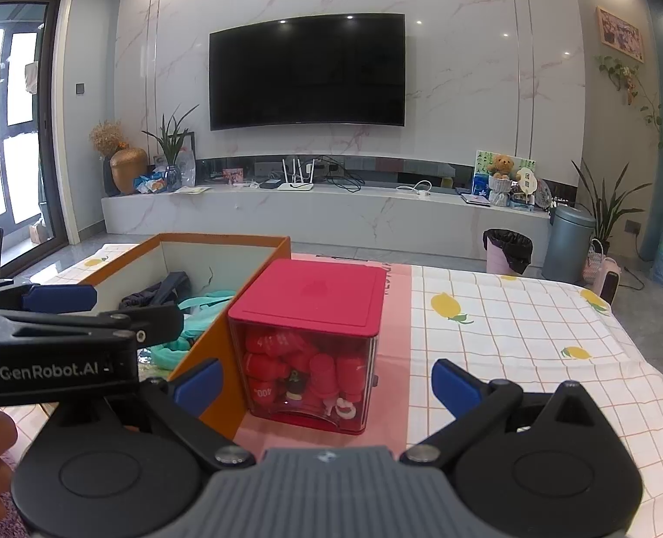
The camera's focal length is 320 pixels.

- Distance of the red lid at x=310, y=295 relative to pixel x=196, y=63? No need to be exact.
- About 2.2m
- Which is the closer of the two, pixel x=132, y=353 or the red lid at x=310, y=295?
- Pixel x=132, y=353
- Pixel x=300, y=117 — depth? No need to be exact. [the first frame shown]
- About 1.7m
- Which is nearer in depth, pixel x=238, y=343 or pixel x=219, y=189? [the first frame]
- Pixel x=238, y=343
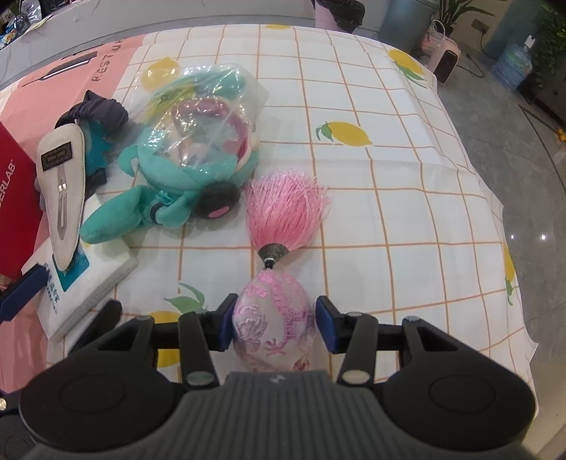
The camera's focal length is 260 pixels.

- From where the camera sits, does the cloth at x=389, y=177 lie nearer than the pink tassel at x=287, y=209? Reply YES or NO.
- NO
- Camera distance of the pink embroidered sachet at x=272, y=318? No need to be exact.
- About 0.1m
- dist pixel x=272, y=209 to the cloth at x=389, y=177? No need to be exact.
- About 0.1m
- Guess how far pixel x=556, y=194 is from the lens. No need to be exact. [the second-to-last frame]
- About 1.6m
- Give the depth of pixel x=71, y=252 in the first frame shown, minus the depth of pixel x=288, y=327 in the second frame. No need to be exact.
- 1.7m
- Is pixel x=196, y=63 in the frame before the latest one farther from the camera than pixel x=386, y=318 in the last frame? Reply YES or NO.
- YES
